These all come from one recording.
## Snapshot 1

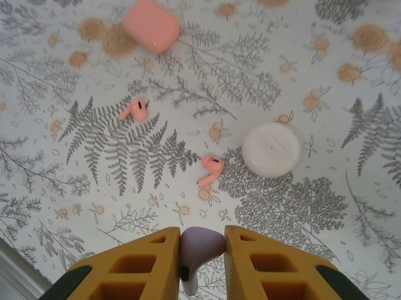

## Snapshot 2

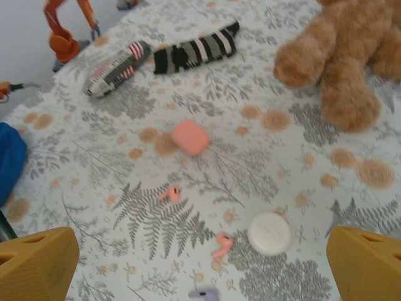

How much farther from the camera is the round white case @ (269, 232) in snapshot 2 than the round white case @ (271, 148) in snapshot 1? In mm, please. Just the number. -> 71
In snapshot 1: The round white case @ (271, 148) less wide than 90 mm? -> Yes.
